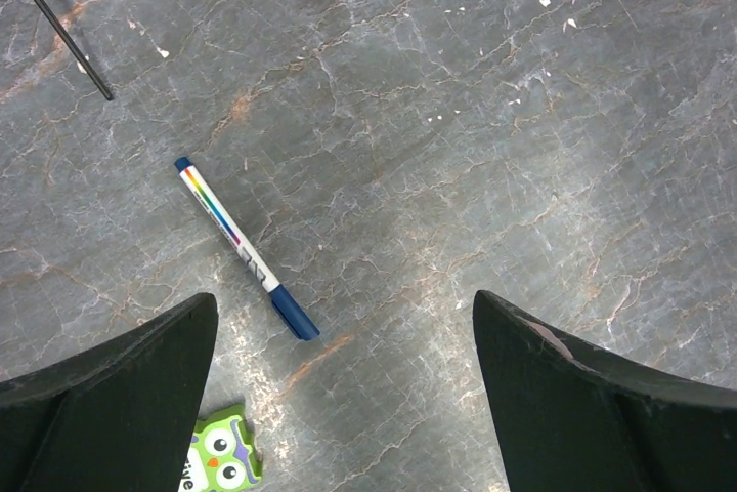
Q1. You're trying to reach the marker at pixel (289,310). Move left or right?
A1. Relative to the end effector, the marker at pixel (289,310) falls on the left.

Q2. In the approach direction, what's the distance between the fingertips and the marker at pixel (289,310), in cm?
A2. The along-axis distance from the fingertips to the marker at pixel (289,310) works out to 7.1 centimetres.

